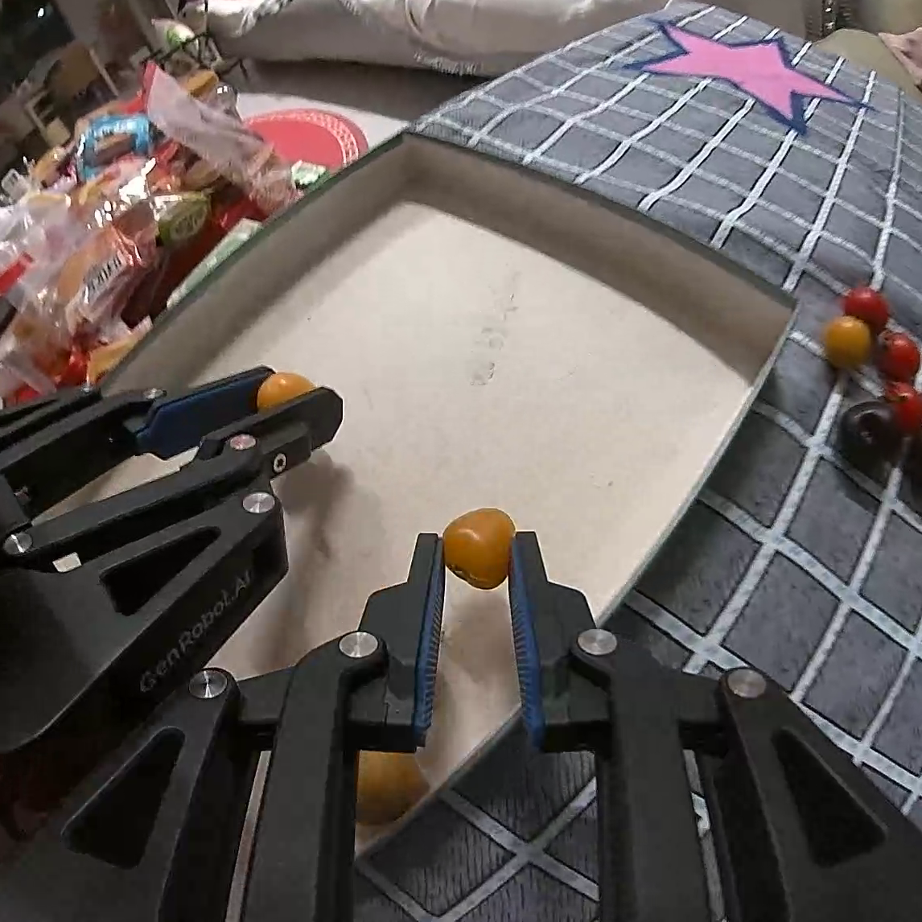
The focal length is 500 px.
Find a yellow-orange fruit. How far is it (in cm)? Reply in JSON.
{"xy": [479, 549], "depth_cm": 11.6}
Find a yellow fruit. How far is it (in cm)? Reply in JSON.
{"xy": [388, 786], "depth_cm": 10.6}
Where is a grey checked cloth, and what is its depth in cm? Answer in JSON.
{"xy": [847, 601], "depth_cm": 12.5}
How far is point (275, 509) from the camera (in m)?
0.094
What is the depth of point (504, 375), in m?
0.183
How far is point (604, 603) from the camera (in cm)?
14.2
